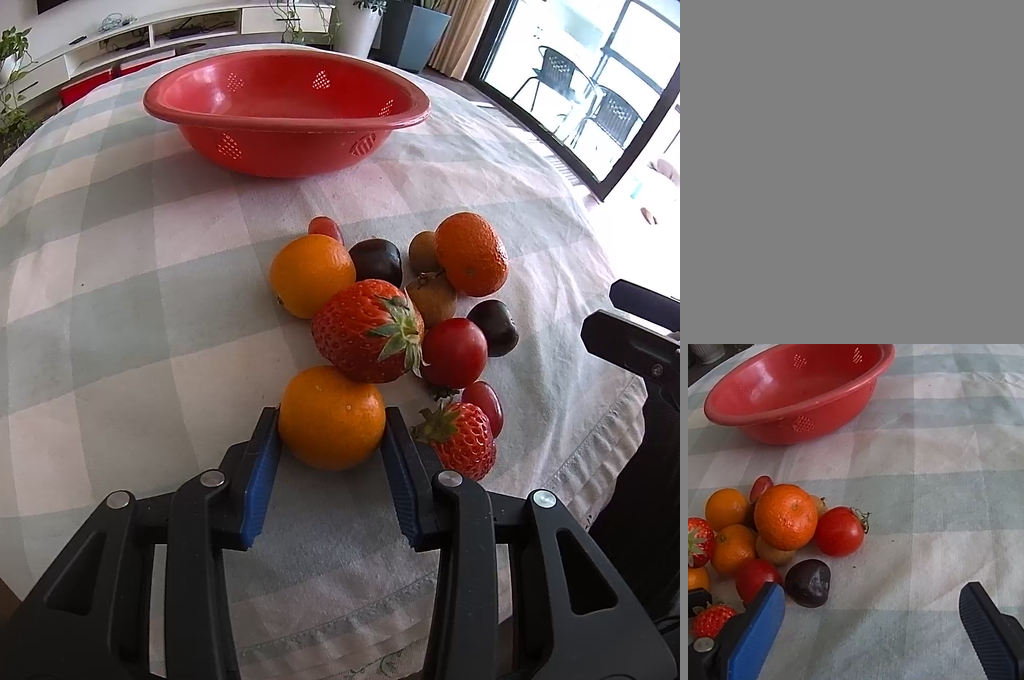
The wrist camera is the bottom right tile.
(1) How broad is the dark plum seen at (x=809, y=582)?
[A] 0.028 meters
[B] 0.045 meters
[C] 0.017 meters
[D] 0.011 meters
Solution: A
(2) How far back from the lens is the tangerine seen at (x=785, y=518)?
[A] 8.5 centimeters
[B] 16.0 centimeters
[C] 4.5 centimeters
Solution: B
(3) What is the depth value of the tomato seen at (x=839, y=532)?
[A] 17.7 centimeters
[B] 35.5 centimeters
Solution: A
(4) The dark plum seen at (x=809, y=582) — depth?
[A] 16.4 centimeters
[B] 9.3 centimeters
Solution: A
